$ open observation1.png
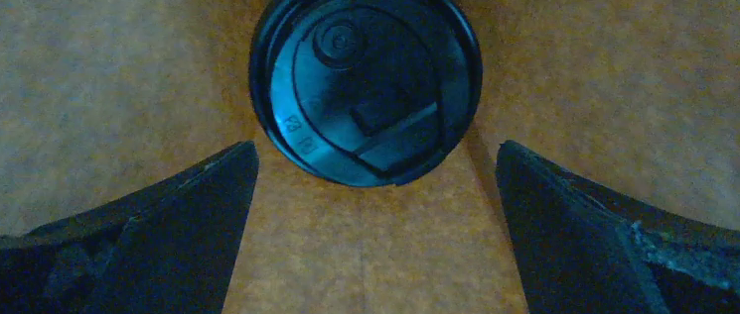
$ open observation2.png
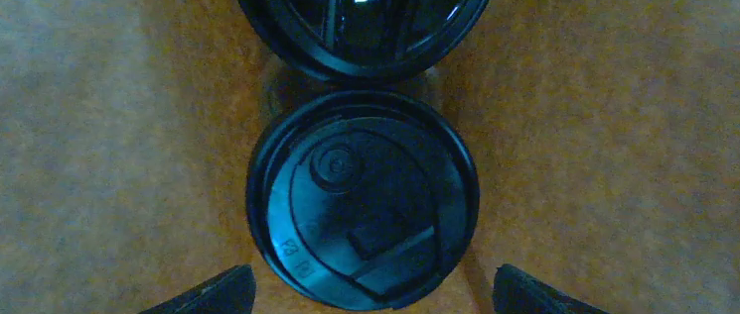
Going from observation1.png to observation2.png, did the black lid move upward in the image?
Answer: no
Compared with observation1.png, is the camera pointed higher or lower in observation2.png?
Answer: higher
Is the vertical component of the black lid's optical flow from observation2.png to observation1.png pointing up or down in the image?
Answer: up
